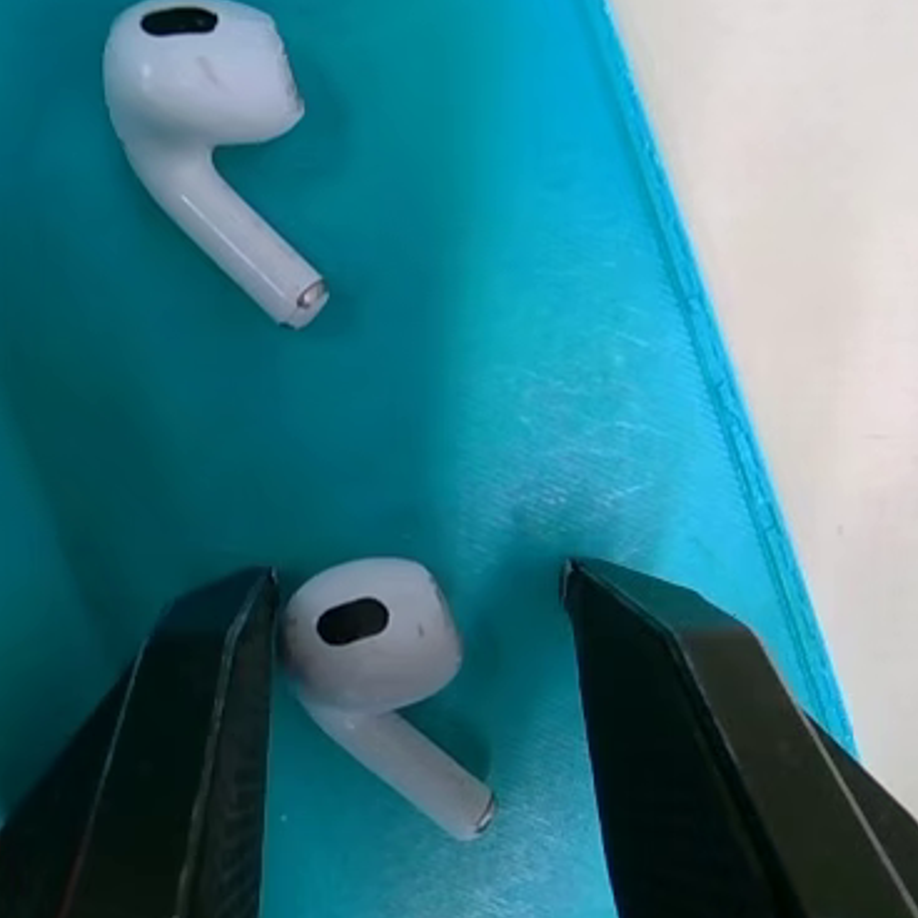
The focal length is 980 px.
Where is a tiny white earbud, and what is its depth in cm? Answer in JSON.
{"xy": [367, 649], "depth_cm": 9.4}
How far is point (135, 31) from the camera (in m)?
0.087
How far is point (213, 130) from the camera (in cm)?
9.5
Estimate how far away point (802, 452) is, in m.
0.111
